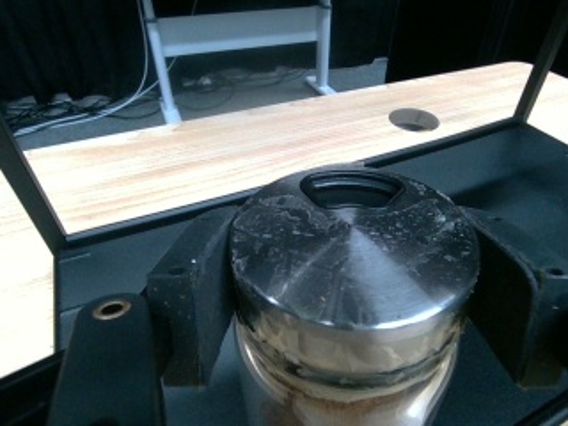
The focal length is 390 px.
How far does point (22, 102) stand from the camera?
5.579 feet

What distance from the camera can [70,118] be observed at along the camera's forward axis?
1.718m

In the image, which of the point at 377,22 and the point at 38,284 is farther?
the point at 377,22

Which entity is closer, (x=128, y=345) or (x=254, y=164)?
(x=128, y=345)

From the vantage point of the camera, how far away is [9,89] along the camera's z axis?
165.8 centimetres

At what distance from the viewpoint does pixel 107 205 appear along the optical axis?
0.908 feet

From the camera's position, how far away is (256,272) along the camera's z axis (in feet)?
0.234

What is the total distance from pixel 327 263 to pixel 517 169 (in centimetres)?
27.6

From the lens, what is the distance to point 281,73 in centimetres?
212.4

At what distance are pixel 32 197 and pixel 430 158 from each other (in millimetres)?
265

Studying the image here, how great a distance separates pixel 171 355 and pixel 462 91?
44.1 centimetres

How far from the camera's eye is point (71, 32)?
1.643m

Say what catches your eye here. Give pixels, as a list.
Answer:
- glass jar (355,247)

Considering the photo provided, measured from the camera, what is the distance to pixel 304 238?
0.077 m

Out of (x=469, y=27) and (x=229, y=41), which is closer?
(x=469, y=27)

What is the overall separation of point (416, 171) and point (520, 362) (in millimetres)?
231

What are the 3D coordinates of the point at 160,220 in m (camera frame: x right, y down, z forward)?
(-0.076, 0.005, 0.244)

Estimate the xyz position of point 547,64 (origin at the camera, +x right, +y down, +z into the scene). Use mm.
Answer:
(210, -118, 293)
